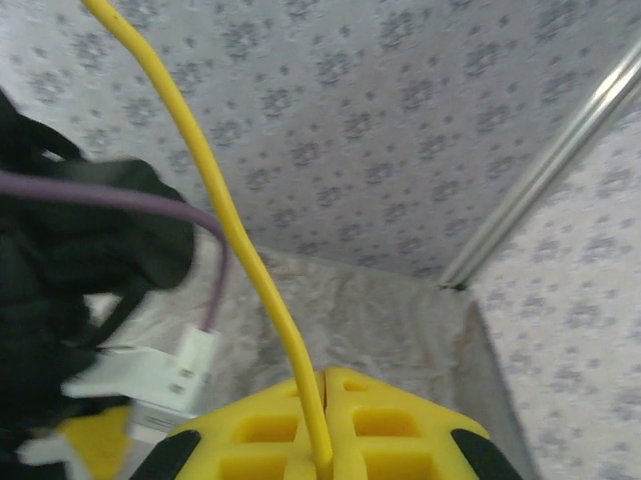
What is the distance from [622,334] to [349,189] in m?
0.399

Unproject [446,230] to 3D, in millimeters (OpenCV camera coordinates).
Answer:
(219, -18, 687)

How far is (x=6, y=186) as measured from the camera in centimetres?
15.7

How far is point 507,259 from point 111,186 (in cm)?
63.3

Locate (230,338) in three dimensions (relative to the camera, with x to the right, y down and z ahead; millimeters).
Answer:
(-119, 129, 512)

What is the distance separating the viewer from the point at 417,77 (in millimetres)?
499

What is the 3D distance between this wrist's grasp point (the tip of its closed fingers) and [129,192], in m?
0.133

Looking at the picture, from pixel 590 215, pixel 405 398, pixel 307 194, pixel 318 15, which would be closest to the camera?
pixel 405 398

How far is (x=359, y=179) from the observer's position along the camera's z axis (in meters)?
0.610

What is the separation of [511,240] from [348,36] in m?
0.423

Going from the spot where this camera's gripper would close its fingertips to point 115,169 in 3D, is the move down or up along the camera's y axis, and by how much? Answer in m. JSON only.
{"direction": "up", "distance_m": 0.069}

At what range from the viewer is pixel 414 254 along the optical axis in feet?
2.395

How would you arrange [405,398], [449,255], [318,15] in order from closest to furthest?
[405,398], [318,15], [449,255]

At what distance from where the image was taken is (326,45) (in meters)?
0.471

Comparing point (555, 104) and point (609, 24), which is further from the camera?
point (555, 104)

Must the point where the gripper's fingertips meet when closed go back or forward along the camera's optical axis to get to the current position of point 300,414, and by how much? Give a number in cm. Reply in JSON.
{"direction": "back", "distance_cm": 2.3}

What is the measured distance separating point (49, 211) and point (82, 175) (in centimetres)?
2.4

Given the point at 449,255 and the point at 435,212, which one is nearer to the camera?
the point at 435,212

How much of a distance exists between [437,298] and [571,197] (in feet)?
0.845

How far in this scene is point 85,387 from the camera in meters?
0.216

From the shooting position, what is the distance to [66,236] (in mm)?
181

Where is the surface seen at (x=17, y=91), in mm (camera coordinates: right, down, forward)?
(-398, -195, 507)

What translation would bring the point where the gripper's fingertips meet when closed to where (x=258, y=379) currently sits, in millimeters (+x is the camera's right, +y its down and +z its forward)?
(-79, 137, 391)

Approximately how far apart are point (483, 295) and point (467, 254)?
79mm

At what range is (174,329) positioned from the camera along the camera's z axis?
497 mm

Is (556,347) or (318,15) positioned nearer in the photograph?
(318,15)

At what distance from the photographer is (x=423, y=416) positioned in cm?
6.8
